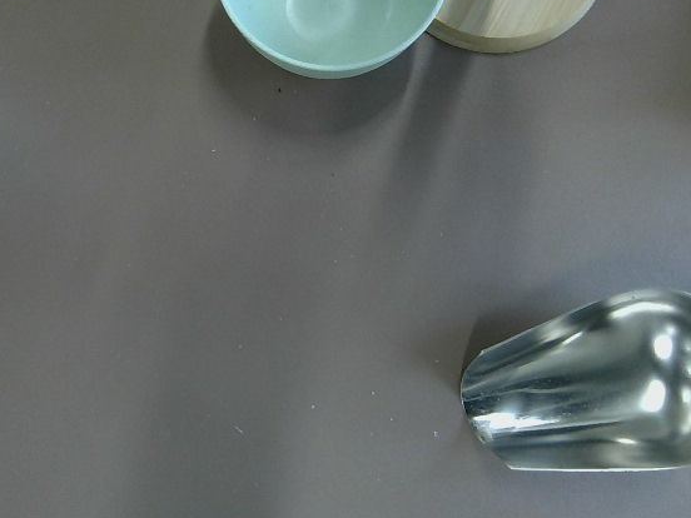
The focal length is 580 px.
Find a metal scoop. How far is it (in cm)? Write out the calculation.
Position in the image: (585, 384)
Edges: (575, 309), (575, 471)
Apparent size = 471 - 309 = 162 px
True size ≈ 9.3 cm
Distance = focal length × true size / apparent size = 580 × 9.3 / 162 = 33.3 cm
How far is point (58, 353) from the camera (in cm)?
35.9
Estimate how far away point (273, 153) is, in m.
0.370
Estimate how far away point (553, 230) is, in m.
0.360
